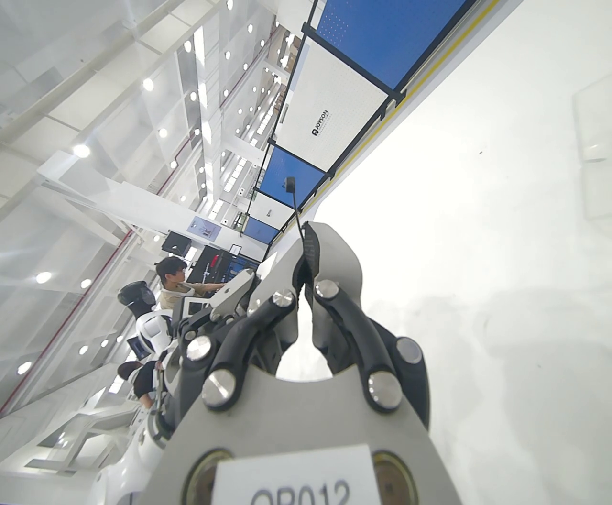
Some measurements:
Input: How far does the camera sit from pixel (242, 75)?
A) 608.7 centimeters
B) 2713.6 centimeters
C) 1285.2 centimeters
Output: A
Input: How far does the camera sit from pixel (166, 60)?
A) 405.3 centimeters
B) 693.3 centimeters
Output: A
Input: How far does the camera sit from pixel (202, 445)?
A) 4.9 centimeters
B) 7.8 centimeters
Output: A
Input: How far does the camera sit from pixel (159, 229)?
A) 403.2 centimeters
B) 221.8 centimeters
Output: A
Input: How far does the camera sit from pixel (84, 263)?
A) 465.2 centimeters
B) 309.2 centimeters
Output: A
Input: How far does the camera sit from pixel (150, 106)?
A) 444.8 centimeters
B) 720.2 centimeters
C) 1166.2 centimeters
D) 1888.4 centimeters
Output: A
